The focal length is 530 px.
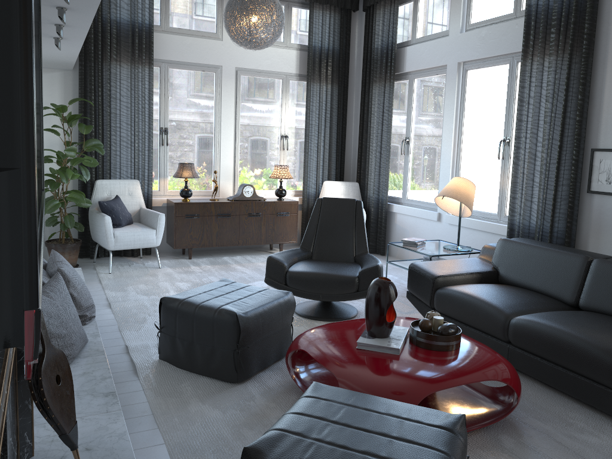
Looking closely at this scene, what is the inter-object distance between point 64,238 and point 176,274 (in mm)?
1179

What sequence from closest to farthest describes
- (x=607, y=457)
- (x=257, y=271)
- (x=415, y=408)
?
(x=415, y=408)
(x=607, y=457)
(x=257, y=271)

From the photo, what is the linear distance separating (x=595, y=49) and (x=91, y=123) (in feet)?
14.7

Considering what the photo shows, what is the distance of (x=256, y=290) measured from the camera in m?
3.09

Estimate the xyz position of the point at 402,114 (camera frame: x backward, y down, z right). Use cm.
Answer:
(-602, -107, 110)

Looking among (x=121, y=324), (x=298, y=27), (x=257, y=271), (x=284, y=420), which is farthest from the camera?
(x=298, y=27)

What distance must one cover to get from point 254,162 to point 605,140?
3693mm

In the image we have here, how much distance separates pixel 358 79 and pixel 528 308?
14.2 feet

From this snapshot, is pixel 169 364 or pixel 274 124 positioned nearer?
pixel 169 364

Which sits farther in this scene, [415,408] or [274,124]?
[274,124]

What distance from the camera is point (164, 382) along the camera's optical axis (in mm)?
2685

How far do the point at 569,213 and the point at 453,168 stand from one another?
1445 millimetres

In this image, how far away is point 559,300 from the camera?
328 cm

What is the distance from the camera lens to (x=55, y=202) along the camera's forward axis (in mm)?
4645

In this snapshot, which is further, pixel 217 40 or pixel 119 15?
pixel 217 40

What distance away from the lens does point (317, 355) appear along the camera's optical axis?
2422 millimetres

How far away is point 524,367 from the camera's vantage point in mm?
2853

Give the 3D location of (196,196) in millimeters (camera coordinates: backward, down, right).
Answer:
(-5974, -128, -1237)

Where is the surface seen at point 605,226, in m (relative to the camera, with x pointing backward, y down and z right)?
(-3.79, 0.13, 2.14)

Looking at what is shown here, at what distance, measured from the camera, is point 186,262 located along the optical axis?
542 cm

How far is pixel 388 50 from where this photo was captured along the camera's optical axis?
19.7 feet

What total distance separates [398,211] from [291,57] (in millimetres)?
2215

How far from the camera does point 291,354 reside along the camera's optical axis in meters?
2.77
